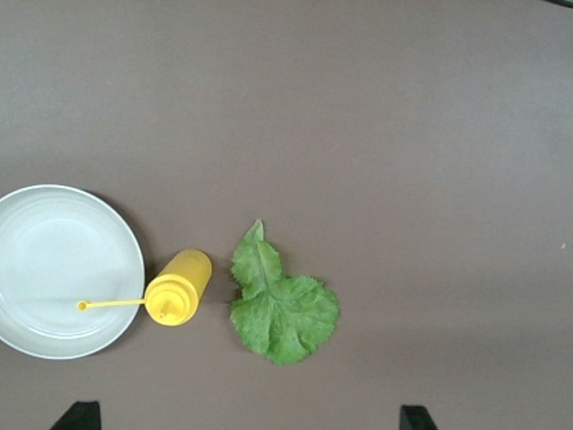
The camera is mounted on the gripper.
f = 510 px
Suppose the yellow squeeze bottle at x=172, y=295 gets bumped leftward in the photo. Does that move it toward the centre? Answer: No
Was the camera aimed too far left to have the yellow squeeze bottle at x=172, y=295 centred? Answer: No
